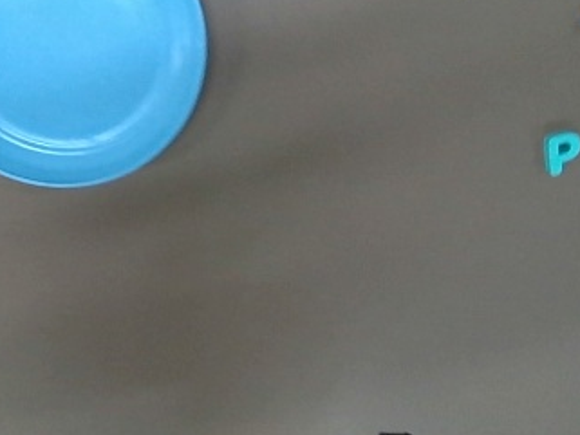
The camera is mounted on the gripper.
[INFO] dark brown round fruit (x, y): no dark brown round fruit visible
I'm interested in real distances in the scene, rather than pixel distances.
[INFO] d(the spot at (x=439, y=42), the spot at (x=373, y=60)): 4.9 centimetres
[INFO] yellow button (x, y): not in frame
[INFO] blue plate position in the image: (x=53, y=35)
